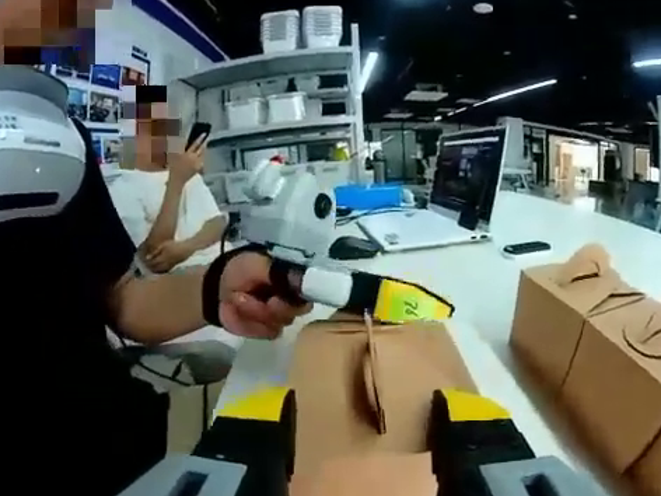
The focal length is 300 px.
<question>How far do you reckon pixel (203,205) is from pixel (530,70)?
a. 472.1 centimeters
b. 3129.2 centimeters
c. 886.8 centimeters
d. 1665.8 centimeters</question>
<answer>a</answer>
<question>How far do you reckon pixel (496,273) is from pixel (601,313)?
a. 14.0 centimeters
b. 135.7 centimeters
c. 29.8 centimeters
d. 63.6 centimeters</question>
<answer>c</answer>
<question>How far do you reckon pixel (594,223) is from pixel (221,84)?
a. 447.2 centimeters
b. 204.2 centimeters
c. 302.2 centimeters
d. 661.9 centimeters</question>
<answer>c</answer>
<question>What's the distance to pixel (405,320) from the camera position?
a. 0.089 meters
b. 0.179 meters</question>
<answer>b</answer>
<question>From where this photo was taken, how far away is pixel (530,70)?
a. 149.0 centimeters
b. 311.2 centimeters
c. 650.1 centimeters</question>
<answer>b</answer>
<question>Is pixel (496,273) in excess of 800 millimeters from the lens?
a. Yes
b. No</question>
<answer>b</answer>
